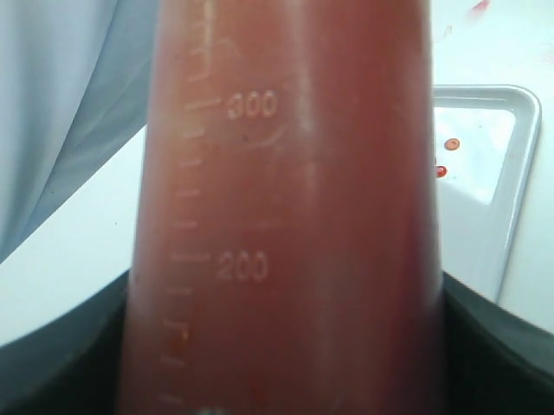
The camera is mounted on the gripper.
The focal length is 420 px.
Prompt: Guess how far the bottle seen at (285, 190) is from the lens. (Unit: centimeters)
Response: 7.8 centimeters

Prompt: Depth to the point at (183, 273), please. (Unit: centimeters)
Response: 8.1 centimeters

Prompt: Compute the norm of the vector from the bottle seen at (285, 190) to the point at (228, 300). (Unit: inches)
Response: 0.9 inches

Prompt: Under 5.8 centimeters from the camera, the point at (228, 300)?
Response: nope

